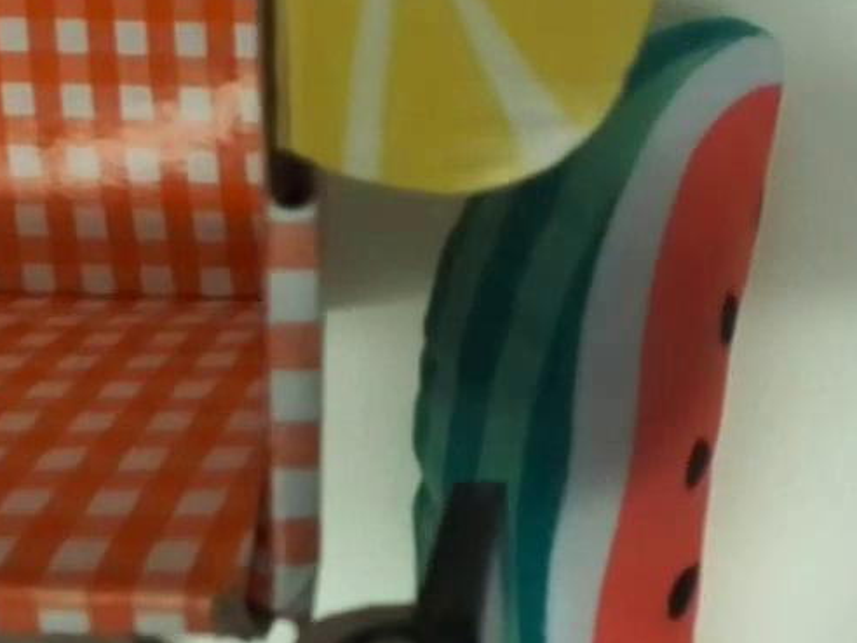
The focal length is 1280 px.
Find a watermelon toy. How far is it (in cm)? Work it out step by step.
Pixel: (596, 255)
Edge pixels: (426, 346), (722, 390)
Size in pixels = sqrt((722 - 426)^2 + (390 - 346)^2) = 299 px
Physical size ≈ 4.5 cm
Depth = focal length * physical size / size in pixels = 1280 * 4.5 / 299 = 19.3 cm
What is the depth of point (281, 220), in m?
0.135
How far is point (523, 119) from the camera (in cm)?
12.4
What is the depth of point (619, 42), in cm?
12.1
